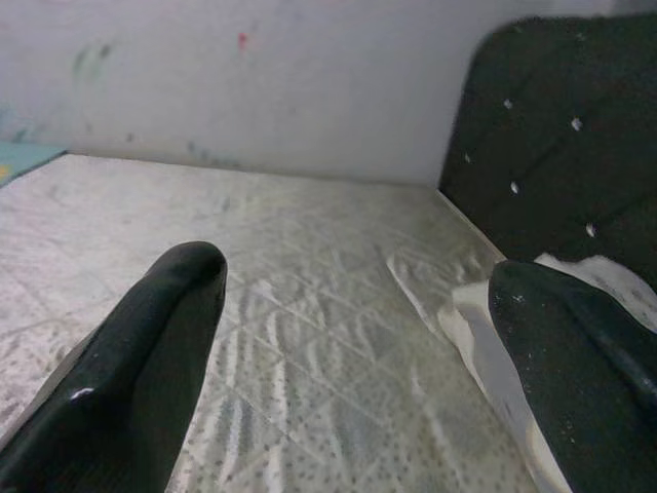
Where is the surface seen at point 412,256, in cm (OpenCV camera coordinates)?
(19.0, 2.0, 99.4)

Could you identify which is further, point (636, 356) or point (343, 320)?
point (343, 320)

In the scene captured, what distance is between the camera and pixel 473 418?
1.940 feet

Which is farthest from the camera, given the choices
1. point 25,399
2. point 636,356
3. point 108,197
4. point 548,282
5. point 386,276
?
point 108,197

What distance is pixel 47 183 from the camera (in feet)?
3.452

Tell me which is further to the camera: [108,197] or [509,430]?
[108,197]

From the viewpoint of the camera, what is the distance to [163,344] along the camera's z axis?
0.068 m

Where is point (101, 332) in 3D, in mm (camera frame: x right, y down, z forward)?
(-37, 14, 67)

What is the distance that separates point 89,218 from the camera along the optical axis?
929 mm

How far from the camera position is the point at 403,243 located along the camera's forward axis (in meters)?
1.048

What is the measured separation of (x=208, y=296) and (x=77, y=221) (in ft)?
3.202

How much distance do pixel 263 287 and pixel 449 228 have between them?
606 millimetres

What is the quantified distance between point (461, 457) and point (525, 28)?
1.078m

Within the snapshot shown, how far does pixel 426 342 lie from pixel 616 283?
30.4cm

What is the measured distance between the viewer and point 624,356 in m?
0.063

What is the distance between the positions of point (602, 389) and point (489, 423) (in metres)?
0.596

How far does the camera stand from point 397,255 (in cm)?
98.9

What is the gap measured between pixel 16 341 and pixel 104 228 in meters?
0.362

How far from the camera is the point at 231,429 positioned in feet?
1.665

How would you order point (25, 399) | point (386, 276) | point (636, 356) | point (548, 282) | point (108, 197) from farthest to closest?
point (108, 197) → point (386, 276) → point (25, 399) → point (548, 282) → point (636, 356)

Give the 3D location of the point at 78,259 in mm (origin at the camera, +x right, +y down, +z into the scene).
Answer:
(-474, 21, 781)

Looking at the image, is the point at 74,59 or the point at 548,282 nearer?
the point at 548,282

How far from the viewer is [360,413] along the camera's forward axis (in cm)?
56.3
